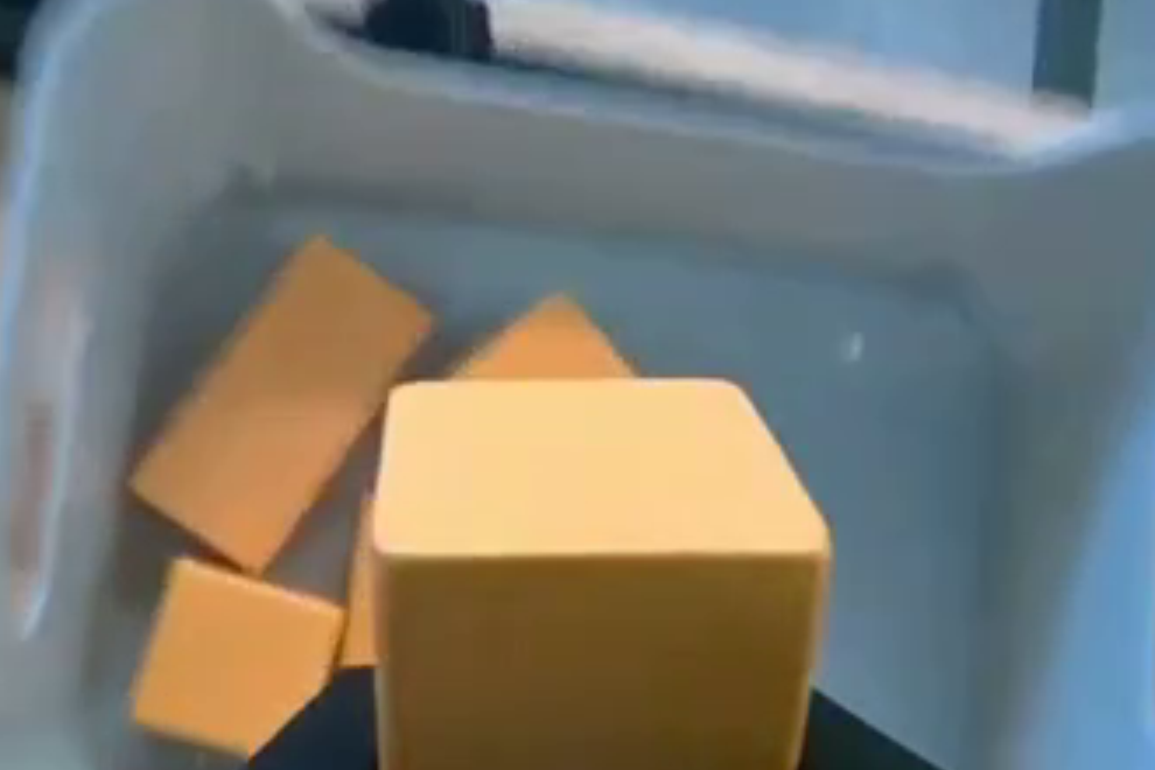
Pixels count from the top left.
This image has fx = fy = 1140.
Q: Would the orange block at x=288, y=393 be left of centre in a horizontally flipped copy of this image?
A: No.
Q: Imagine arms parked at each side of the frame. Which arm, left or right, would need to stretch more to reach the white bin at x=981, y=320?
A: Left.
